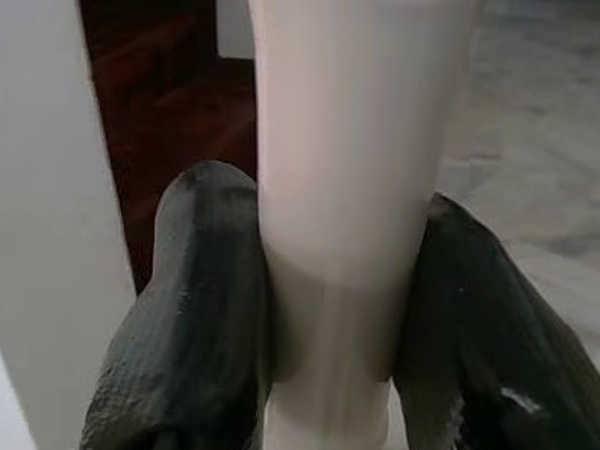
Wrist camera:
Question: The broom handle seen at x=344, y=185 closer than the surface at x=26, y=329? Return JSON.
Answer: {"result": true}

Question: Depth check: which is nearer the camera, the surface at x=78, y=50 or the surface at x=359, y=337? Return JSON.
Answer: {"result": "surface at x=359, y=337"}

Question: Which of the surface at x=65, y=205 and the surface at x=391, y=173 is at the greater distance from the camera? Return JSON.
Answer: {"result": "surface at x=65, y=205"}

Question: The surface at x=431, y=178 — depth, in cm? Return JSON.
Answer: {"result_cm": 7.1}

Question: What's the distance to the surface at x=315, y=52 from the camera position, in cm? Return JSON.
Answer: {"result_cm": 6.0}

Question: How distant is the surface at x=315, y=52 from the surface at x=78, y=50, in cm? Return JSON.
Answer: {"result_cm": 39.7}

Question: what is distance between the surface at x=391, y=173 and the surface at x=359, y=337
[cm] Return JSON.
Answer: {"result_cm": 2.5}

